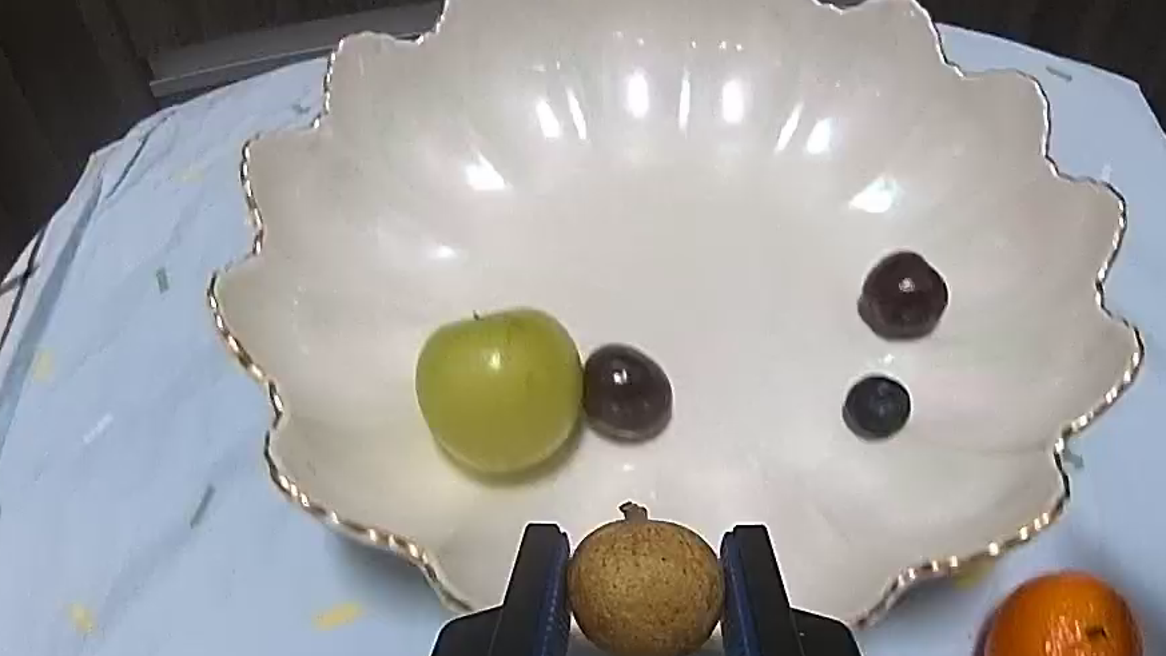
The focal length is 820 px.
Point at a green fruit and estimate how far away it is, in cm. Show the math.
Position in the image: (493, 377)
Edge pixels: (419, 405), (581, 382)
Apparent span = sqrt((581 - 419)^2 + (405 - 382)^2) = 164 px
Physical span ≈ 4.6 cm
Distance from the camera = focal length * physical span / apparent span = 820 * 4.6 / 164 = 23.0 cm
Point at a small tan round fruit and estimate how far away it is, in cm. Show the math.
Position in the image: (641, 581)
Edge pixels: (611, 655), (676, 524)
Apparent span = sqrt((676 - 611)^2 + (655 - 524)^2) = 146 px
Physical span ≈ 2.0 cm
Distance from the camera = focal length * physical span / apparent span = 820 * 2.0 / 146 = 11.2 cm
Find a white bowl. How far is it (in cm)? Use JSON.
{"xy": [671, 166], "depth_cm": 32.7}
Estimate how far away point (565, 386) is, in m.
0.229
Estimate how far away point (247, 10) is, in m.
0.486
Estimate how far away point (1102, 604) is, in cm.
18.8
